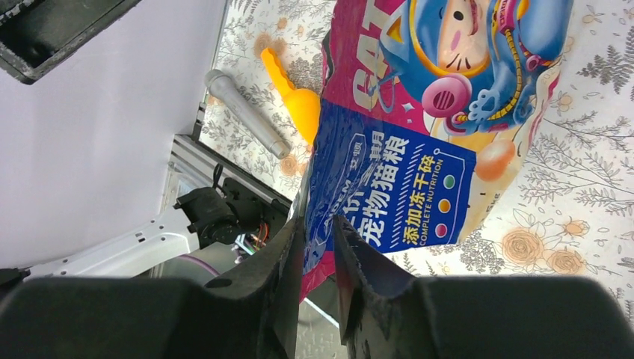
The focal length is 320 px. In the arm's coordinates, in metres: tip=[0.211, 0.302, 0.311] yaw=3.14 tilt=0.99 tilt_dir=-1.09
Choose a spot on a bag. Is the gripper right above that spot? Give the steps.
Bag: at (443, 65)
Spot straight below the gripper: (412, 201)
Error right in the image ≈ 0.029 m
Error up in the image ≈ 0.091 m
Image right, in the arm's axes = (cos(yaw), sin(yaw)) = (cos(3.14), sin(3.14)) = (-1.000, 0.002)
Image up, in the arm's axes = (-sin(yaw), cos(yaw)) = (-0.002, -1.000)
Move = error right × image right + error up × image up = 0.029 × (-1.000, 0.002) + 0.091 × (-0.002, -1.000) = (-0.029, -0.091) m
Goal = tip + move = (0.211, 0.302) + (-0.029, -0.091) = (0.182, 0.211) m
Distance to move = √((-0.029)² + (-0.091)²) = 0.096 m
Lined up (within 0.02 m)? 0.096 ≥ 0.02, so no
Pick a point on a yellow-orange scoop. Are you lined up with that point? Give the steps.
Yellow-orange scoop: at (300, 99)
Spot straight below the gripper: (412, 201)
Error right in the image ≈ -0.218 m
Error up in the image ≈ 0.129 m
Image right, in the arm's axes = (cos(yaw), sin(yaw)) = (cos(3.14), sin(3.14)) = (-1.000, 0.002)
Image up, in the arm's axes = (-sin(yaw), cos(yaw)) = (-0.002, -1.000)
Move = error right × image right + error up × image up = -0.218 × (-1.000, 0.002) + 0.129 × (-0.002, -1.000) = (0.218, -0.129) m
Goal = tip + move = (0.211, 0.302) + (0.218, -0.129) = (0.429, 0.173) m
Distance to move = √(0.218² + (-0.129)²) = 0.253 m
Lined up (within 0.02 m)? 0.253 ≥ 0.02, so no
